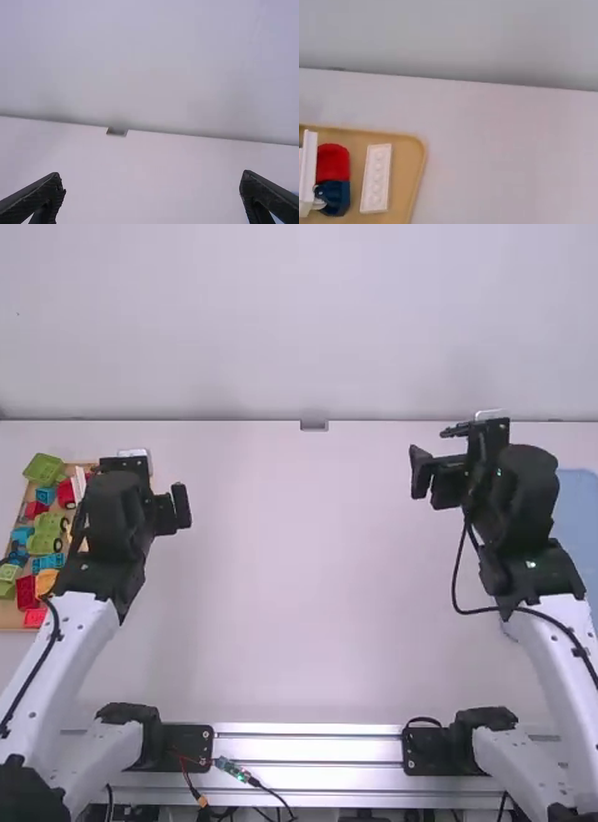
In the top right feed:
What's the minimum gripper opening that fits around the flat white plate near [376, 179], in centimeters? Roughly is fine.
3 cm.
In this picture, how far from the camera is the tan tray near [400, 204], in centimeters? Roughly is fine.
35 cm.
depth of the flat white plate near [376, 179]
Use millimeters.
360 mm.
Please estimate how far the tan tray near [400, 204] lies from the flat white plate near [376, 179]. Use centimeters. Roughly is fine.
5 cm.
